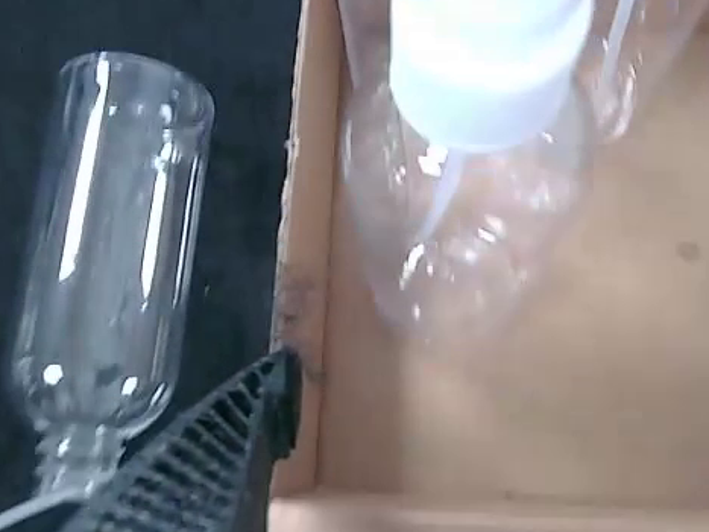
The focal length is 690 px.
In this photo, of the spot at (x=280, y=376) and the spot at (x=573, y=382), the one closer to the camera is the spot at (x=280, y=376).
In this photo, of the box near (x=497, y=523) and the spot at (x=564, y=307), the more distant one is the spot at (x=564, y=307).
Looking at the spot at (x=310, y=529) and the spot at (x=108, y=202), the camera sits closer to the spot at (x=310, y=529).
